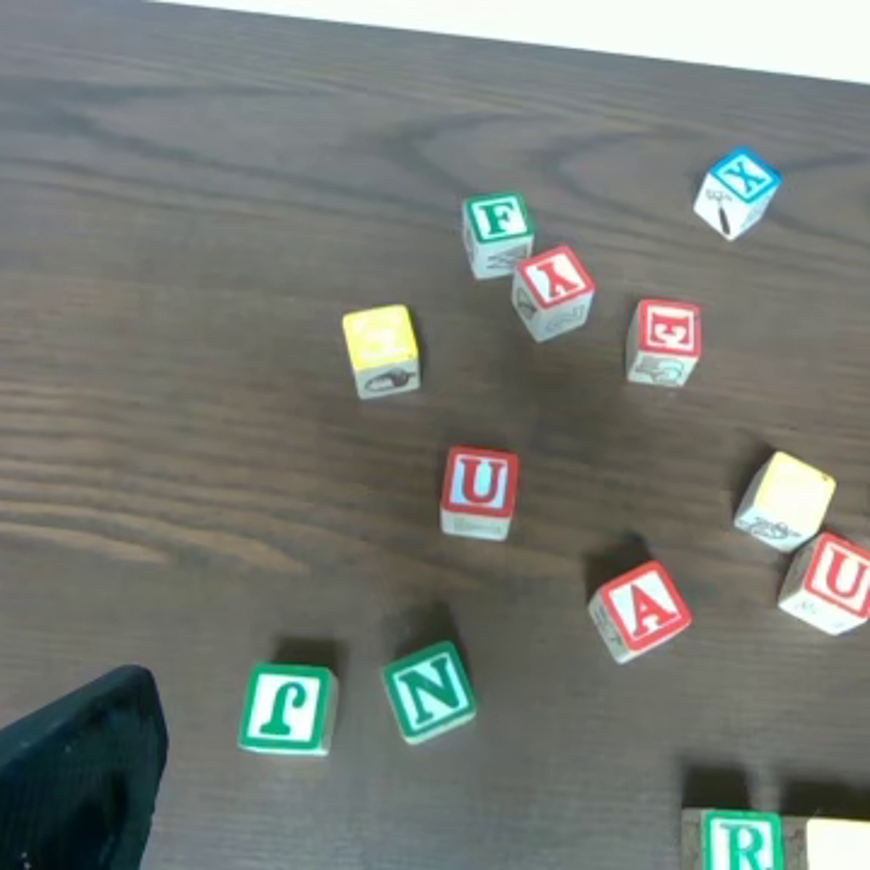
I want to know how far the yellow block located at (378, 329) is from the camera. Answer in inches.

14 in.

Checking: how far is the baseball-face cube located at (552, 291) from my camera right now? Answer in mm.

381 mm.

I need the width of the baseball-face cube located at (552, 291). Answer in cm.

4 cm.

